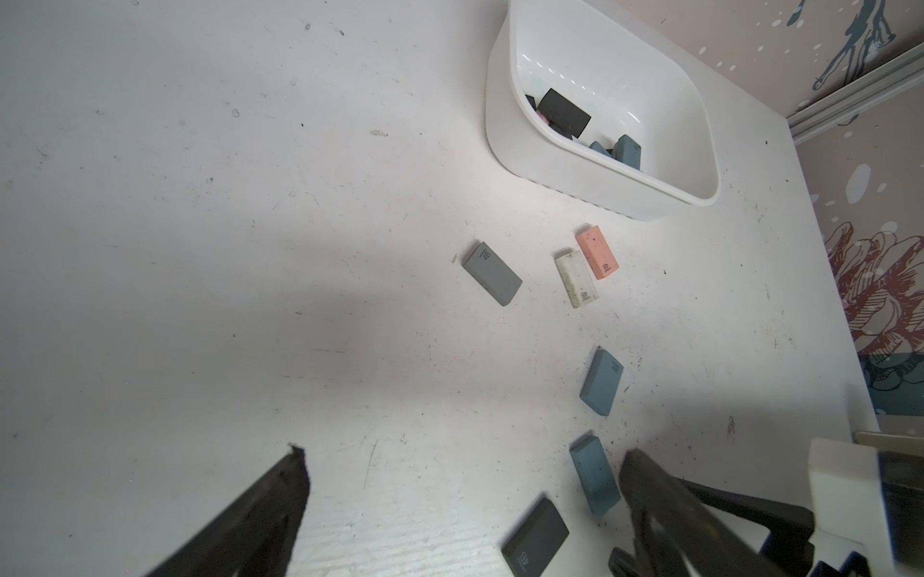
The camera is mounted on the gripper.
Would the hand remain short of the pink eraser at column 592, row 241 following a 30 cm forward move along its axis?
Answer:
no
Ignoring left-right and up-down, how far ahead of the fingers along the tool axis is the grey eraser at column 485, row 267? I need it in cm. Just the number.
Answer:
16.3
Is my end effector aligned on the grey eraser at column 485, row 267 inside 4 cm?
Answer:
yes
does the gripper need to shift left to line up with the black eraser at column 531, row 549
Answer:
no
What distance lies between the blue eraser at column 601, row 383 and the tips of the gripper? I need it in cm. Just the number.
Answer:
20.7
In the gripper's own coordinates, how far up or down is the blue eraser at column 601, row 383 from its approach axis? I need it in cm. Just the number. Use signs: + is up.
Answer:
-10.1
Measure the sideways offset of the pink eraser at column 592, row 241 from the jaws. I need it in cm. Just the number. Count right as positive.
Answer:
+12.3
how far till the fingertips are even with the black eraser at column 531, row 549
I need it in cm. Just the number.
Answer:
5.0
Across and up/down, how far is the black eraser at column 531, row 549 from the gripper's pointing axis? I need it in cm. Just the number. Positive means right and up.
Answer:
[+4.5, -14.8]
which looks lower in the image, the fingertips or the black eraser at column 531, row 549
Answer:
the black eraser at column 531, row 549
